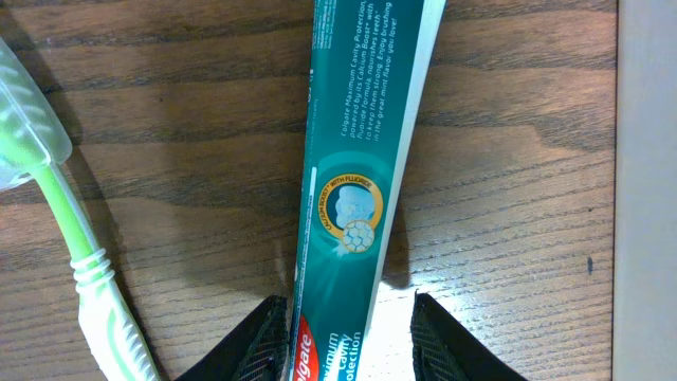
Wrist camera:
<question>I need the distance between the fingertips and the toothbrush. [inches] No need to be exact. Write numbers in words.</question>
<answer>three inches</answer>
